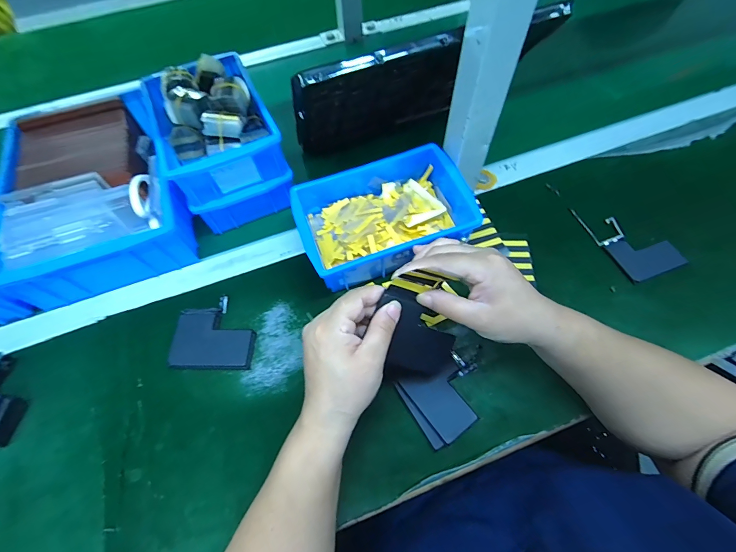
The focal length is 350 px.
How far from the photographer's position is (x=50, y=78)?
72.7cm

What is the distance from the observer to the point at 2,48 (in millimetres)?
756

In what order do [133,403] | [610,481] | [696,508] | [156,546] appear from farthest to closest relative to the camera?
[133,403] → [156,546] → [610,481] → [696,508]

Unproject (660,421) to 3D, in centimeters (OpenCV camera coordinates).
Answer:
(24.8, 12.3, 29.8)

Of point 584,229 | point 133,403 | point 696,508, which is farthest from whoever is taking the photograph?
point 584,229

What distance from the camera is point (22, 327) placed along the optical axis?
1.376 ft

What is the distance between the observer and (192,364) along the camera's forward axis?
1.275ft

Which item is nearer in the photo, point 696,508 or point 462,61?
point 696,508

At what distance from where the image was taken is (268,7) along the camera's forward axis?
39.03 inches

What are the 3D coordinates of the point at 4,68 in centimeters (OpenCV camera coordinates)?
(-74.7, -42.6, 72.3)

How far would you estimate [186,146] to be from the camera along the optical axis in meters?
0.428

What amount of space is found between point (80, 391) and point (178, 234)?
20.2 cm

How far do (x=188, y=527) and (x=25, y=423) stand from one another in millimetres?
222

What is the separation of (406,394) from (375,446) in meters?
0.058

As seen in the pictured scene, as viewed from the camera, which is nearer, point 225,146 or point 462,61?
point 462,61

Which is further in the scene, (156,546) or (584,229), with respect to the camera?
(584,229)

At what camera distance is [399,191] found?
1.575 ft

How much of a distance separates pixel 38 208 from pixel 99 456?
0.298 meters

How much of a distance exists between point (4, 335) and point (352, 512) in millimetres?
444

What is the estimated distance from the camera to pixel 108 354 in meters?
0.408

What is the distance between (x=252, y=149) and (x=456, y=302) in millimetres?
291

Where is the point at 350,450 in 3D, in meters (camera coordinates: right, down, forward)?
(-0.017, 0.169, 0.340)

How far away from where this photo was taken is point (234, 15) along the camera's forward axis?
3.198 ft
